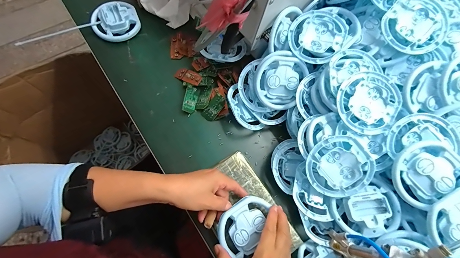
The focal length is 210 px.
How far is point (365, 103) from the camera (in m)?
0.35
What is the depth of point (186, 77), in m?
0.46
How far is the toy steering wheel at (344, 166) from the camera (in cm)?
36.0
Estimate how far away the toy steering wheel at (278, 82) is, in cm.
41.4
